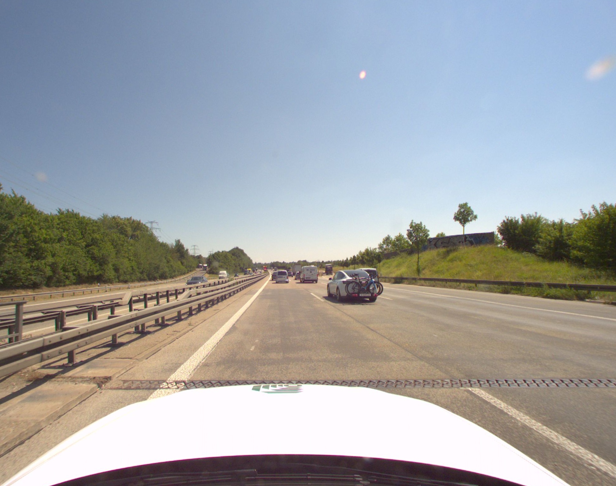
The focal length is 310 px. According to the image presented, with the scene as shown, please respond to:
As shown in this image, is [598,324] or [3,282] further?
[3,282]

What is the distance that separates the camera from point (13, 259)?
94.0 ft

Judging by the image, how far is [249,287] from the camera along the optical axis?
29679 millimetres

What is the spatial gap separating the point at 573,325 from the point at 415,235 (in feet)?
103

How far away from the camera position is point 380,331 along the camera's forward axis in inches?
300

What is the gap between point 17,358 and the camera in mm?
3045

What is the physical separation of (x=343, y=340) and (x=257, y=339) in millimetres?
1887

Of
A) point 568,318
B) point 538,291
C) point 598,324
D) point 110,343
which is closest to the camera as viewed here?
point 110,343

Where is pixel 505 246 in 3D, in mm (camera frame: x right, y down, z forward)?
(22866, 577, 39421)

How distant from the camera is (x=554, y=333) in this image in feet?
24.9

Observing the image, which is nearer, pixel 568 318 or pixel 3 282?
pixel 568 318

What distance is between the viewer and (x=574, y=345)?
252 inches

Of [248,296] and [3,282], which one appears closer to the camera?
[248,296]

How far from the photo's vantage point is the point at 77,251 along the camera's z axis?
4061 centimetres

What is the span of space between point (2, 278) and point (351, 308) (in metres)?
36.1

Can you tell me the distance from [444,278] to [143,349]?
27.4 meters

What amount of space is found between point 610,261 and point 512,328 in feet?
70.5

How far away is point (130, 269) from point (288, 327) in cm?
6804

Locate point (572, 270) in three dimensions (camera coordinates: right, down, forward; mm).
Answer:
(20206, 2268, 26336)

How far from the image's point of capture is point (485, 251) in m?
37.4

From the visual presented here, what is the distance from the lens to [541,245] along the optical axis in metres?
34.8

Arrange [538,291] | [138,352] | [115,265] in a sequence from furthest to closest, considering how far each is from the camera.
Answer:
1. [115,265]
2. [538,291]
3. [138,352]

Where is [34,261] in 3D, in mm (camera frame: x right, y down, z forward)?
(-31171, 2062, 31414)
